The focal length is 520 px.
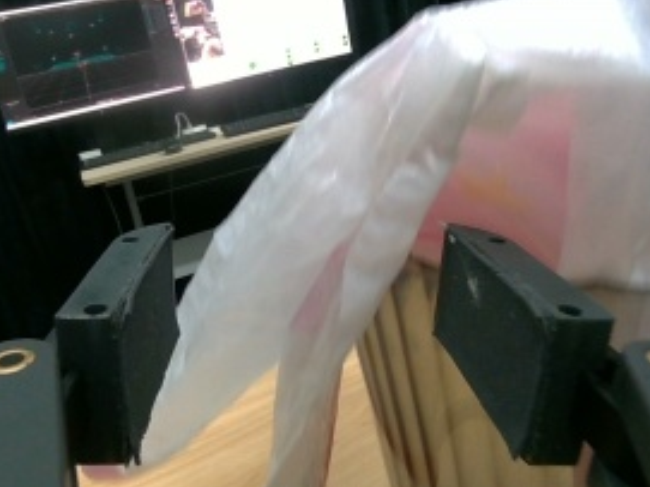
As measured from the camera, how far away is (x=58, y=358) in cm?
6.8

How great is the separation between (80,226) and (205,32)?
2.796 feet

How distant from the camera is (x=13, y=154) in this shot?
5.676 feet

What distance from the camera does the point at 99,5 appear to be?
1561 millimetres

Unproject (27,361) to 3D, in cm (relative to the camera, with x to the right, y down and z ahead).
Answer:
(-3.9, 1.6, 6.5)

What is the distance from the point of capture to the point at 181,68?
1.717m

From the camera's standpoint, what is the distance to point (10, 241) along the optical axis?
70.19 inches

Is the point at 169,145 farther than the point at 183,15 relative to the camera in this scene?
No

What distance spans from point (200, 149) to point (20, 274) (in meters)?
0.940

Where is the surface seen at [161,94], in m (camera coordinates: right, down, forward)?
(-0.556, -0.507, 1.711)

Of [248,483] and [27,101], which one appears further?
[27,101]

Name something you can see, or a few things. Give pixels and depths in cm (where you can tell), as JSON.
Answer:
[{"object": "monitors", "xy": [161, 49], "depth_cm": 167.7}, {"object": "plastic bag", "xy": [468, 188]}]

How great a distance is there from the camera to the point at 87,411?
0.071 metres

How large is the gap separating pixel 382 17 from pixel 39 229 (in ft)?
5.306

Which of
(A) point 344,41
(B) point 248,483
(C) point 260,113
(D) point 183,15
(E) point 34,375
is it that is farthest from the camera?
(C) point 260,113

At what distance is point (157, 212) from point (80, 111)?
46.1 centimetres

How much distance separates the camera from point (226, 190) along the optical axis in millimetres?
1971

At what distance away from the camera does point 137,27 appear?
5.344 ft
